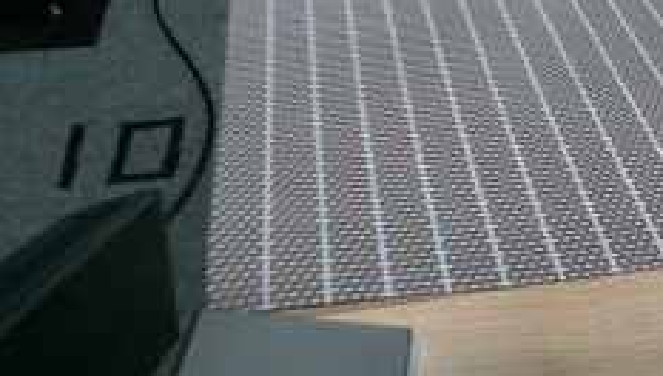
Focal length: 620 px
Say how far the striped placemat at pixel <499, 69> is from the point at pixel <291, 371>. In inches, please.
4.3 in
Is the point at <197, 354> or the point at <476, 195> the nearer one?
the point at <197, 354>
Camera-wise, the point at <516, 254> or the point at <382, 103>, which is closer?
the point at <516, 254>
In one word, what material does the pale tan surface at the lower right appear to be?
Wood
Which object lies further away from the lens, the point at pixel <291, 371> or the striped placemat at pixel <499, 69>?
the striped placemat
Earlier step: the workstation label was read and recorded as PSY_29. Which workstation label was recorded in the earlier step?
PSY_29
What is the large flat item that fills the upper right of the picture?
A striped woven placemat
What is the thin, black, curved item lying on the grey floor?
It appears to be a cable.
